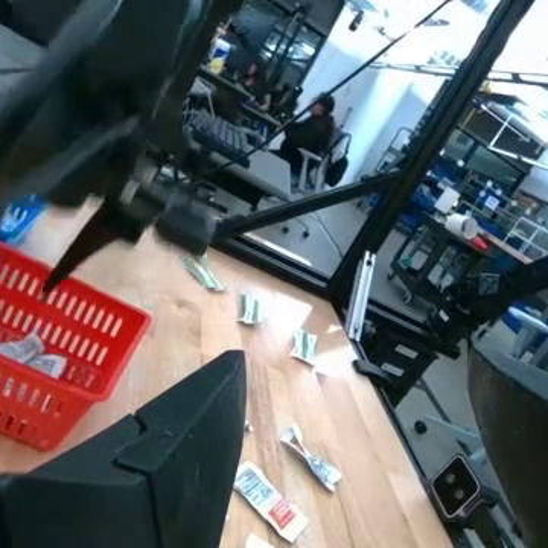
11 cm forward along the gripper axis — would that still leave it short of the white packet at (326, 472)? yes
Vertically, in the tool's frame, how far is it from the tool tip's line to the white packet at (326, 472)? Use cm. down 23.0 cm
